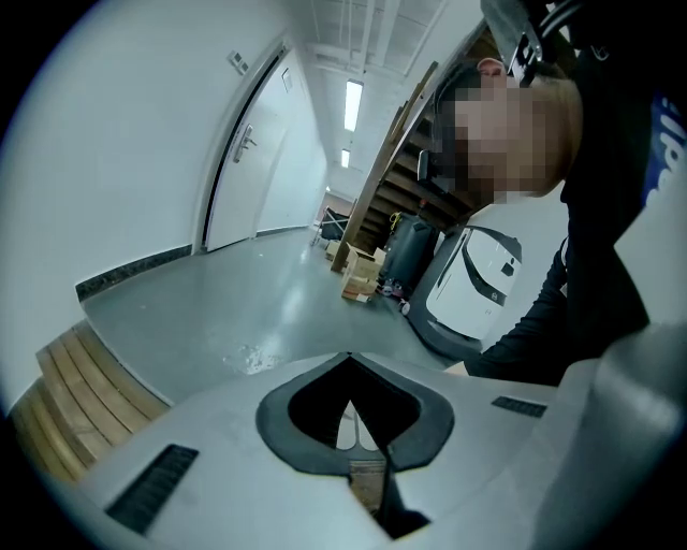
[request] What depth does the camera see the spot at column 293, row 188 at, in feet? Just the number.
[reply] 9.0
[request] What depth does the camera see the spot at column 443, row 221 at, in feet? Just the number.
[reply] 6.9
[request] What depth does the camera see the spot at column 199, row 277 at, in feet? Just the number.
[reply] 2.8
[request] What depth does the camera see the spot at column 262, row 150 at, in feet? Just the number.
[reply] 4.3
